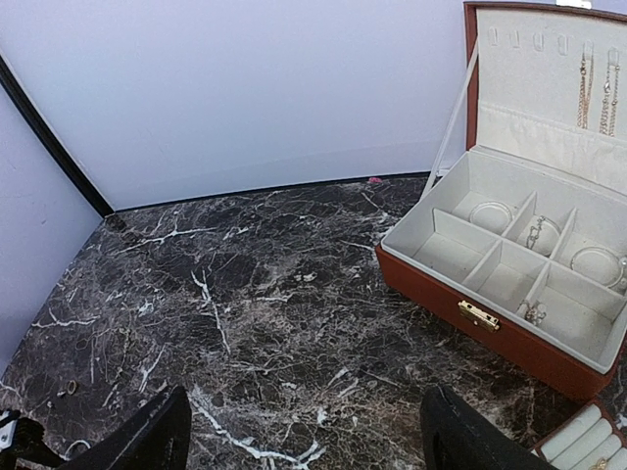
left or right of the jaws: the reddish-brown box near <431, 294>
Right, that's it.
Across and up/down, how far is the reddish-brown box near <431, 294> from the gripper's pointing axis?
It's 10.9cm right and 7.6cm down in the gripper's frame.
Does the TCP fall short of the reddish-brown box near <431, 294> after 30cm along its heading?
no
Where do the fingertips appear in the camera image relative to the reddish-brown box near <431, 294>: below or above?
The fingertips appear below the reddish-brown box near <431, 294> in the camera image.
